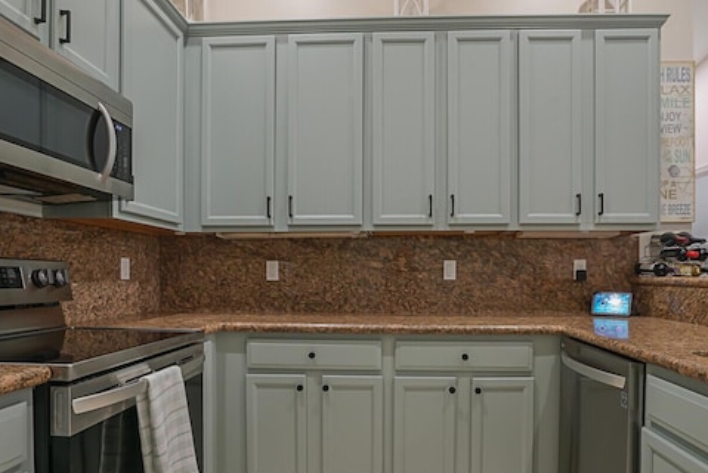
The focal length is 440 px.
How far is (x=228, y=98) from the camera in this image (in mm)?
2462

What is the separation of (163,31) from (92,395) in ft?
6.00

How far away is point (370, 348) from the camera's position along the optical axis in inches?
80.1

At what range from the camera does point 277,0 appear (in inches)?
110

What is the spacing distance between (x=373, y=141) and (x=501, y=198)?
2.42ft

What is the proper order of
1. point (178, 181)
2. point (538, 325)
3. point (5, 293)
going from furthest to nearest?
1. point (178, 181)
2. point (538, 325)
3. point (5, 293)

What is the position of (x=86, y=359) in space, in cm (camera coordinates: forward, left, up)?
(116, 69, -32)

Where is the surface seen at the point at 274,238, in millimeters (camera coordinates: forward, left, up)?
(2675, 474, -20)

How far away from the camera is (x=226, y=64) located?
2.47 metres

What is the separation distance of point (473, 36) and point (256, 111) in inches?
47.5

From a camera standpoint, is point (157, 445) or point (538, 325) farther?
point (538, 325)

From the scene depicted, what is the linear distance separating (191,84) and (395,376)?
6.12 feet

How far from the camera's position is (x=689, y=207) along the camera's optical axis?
245cm

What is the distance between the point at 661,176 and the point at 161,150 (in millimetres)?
2700

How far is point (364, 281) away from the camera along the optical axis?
2.61 metres

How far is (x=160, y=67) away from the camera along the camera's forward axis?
2.24 m

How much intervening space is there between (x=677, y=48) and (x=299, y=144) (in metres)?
2.27

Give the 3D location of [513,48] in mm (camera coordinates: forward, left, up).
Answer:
(2290, -831, 971)

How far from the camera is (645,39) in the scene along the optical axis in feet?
7.34

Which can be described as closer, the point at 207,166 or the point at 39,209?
the point at 39,209

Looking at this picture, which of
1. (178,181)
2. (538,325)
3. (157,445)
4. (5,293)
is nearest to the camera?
(157,445)

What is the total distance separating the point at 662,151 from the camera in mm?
2480

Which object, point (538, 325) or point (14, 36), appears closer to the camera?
point (14, 36)
